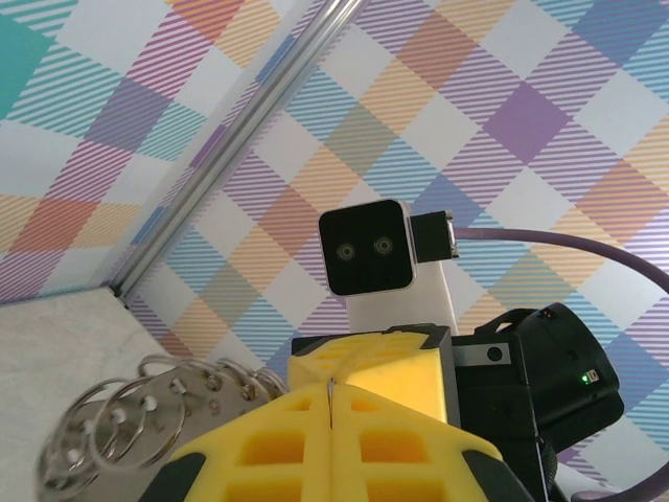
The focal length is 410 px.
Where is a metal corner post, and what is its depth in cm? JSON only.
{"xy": [289, 75], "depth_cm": 66.0}
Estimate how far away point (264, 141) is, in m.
0.704
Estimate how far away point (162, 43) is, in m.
0.457
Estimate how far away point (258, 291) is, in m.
0.723
